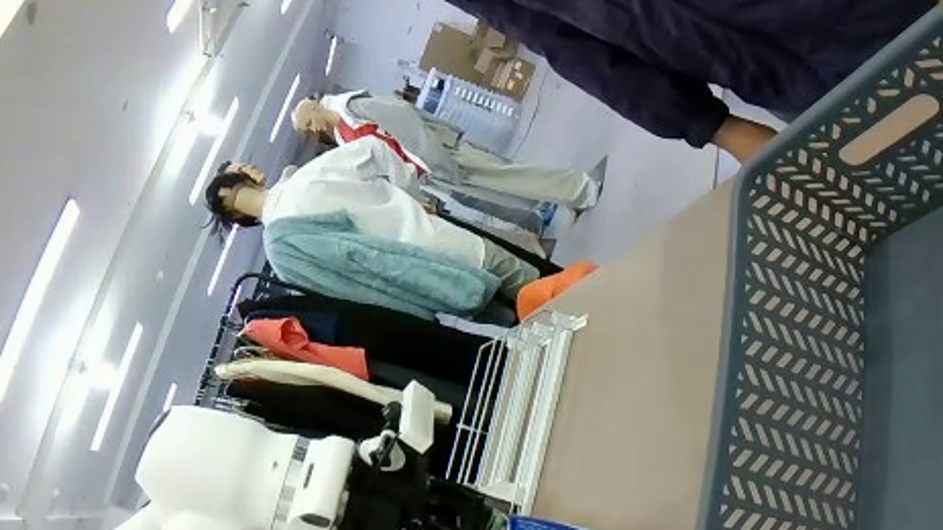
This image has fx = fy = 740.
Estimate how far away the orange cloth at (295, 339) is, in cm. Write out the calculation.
Actual size ≈ 33.9 cm
Opposite edges: (246, 326), (366, 359)
Apparent size = sqrt((366 - 246)^2 + (359 - 326)^2) = 124 px
Depth = focal length * actual size / apparent size = 740 * 33.9 / 124 = 202.3 cm
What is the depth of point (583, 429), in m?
0.890
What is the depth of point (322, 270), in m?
2.213
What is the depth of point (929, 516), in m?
0.350
